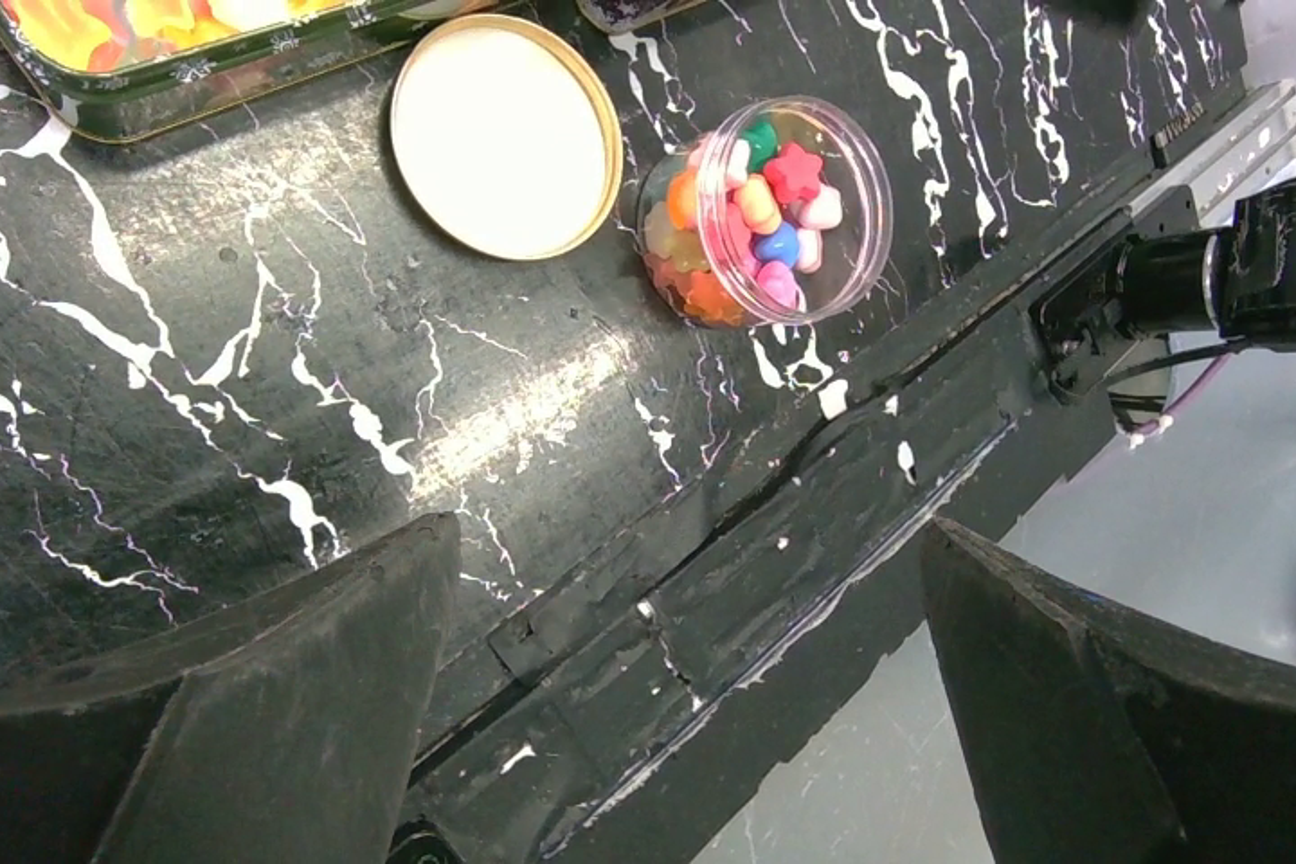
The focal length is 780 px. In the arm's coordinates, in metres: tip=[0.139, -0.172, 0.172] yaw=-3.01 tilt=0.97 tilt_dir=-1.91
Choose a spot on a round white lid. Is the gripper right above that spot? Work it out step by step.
Round white lid: pixel (503, 121)
Going straight down, the gripper lands at: (444, 469)
Gap right in the image ≈ 0.021 m
Gap up in the image ≈ 0.126 m
Image right, in the arm's axes = (cos(yaw), sin(yaw)) = (cos(-3.01), sin(-3.01)) = (-0.991, -0.131)
Image up, in the arm's axes = (-sin(yaw), cos(yaw)) = (0.131, -0.991)
Move = gap right · image right + gap up · image up = 0.021 · (-0.991, -0.131) + 0.126 · (0.131, -0.991) = (-0.004, -0.128) m
New position = tip + move = (0.139, -0.172) + (-0.004, -0.128) = (0.135, -0.300) m
Length of the move = √((-0.004)² + (-0.128)²) = 0.128 m
Lined up (within 0.02 m)? 0.128 ≥ 0.02, so no
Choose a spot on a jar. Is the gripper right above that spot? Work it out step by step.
Jar: pixel (778, 270)
Going straight down, the gripper lands at: (444, 469)
Gap right in the image ≈ 0.120 m
Gap up in the image ≈ 0.076 m
Image right, in the arm's axes = (cos(yaw), sin(yaw)) = (cos(-3.01), sin(-3.01)) = (-0.991, -0.131)
Image up, in the arm's axes = (-sin(yaw), cos(yaw)) = (0.131, -0.991)
Move = gap right · image right + gap up · image up = 0.120 · (-0.991, -0.131) + 0.076 · (0.131, -0.991) = (-0.109, -0.091) m
New position = tip + move = (0.139, -0.172) + (-0.109, -0.091) = (0.030, -0.263) m
Length of the move = √((-0.109)² + (-0.091)²) = 0.142 m
Lined up (within 0.02 m)? 0.142 ≥ 0.02, so no
